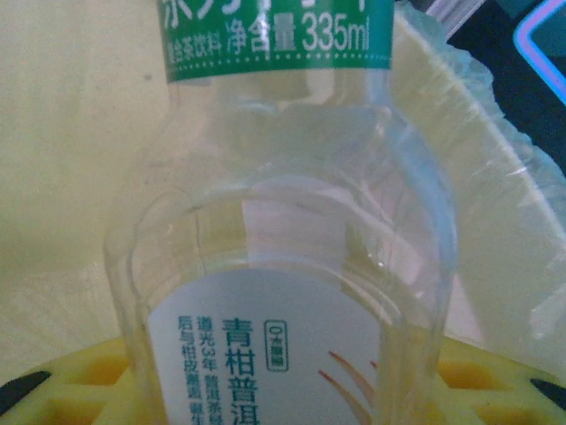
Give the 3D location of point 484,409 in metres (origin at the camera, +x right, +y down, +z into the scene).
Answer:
(0.033, 0.032, 0.056)

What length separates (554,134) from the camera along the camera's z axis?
44.1cm

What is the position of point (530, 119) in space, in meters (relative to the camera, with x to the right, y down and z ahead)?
(0.330, -0.124, 0.455)

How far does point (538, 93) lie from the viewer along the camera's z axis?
434mm

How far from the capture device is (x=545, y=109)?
1.433 feet

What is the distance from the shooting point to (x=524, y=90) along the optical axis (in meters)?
0.44

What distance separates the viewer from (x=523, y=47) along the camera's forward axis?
0.42 m

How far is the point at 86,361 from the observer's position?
0.229 ft

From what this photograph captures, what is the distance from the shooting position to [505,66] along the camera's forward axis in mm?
447

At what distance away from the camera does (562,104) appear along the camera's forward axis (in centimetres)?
42.2

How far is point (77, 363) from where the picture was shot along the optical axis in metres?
0.07
